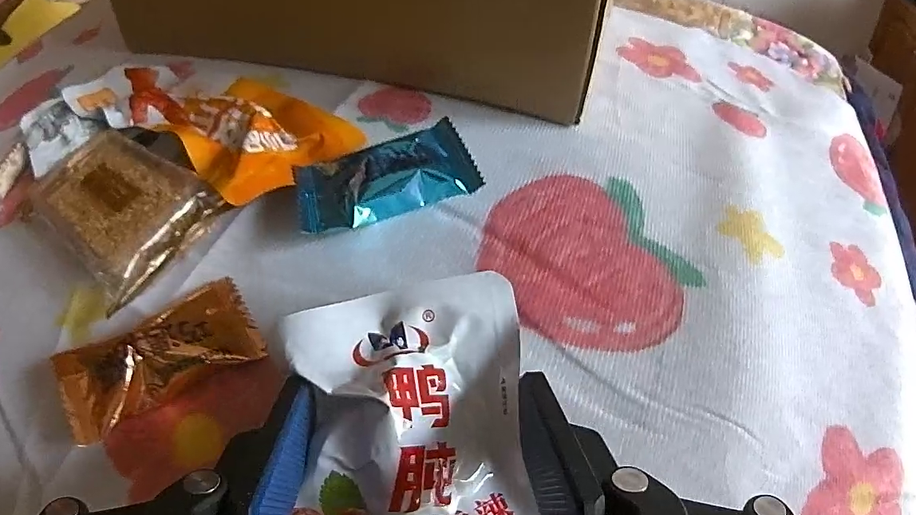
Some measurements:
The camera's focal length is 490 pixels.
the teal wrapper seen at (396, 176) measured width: 2.7 centimeters.
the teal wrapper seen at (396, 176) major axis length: 6.3 centimeters.
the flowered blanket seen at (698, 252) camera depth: 16.2 centimeters.
